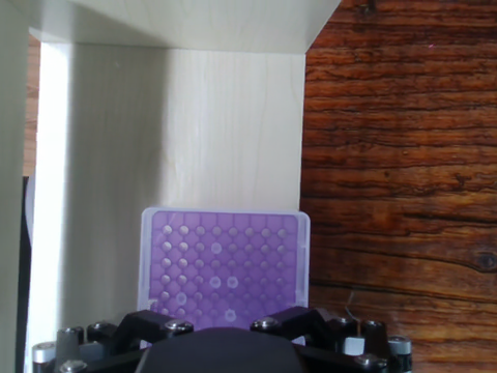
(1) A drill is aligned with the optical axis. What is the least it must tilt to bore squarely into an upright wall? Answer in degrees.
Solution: 87
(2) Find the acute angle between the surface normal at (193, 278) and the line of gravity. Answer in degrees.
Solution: 2
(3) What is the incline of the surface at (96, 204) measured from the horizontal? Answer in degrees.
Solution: 0
